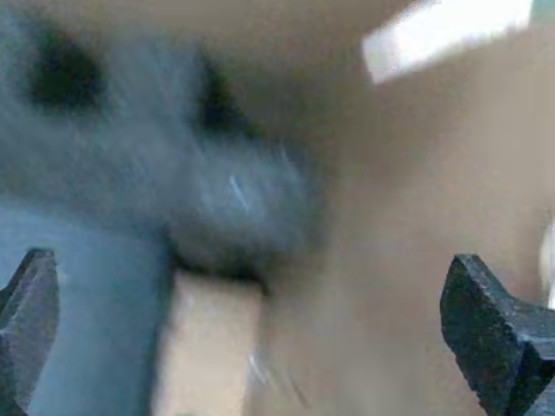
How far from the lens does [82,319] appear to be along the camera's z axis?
369 millimetres

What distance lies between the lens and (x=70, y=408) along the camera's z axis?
0.368 meters

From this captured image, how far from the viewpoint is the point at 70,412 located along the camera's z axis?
14.48 inches

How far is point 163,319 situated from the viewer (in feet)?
1.238

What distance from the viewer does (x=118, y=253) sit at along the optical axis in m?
0.372

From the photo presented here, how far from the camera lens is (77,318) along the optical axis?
0.368m

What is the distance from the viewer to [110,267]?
1.218 ft

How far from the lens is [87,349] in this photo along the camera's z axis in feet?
1.213

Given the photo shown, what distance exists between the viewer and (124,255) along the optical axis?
0.373m
